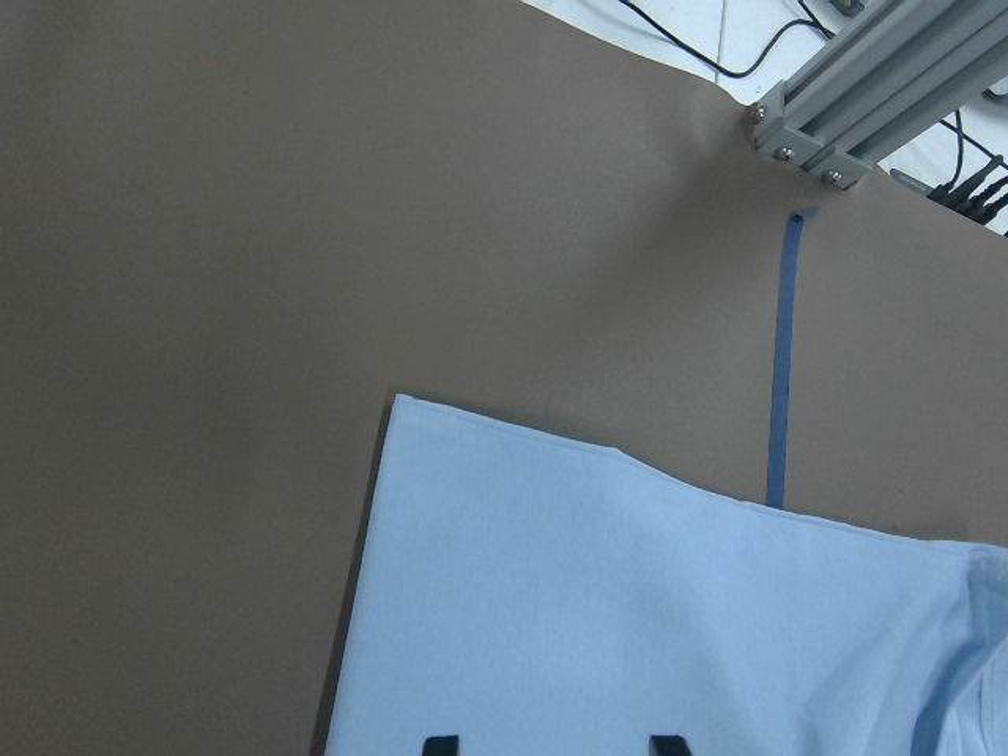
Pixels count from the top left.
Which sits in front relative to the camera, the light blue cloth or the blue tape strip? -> the light blue cloth
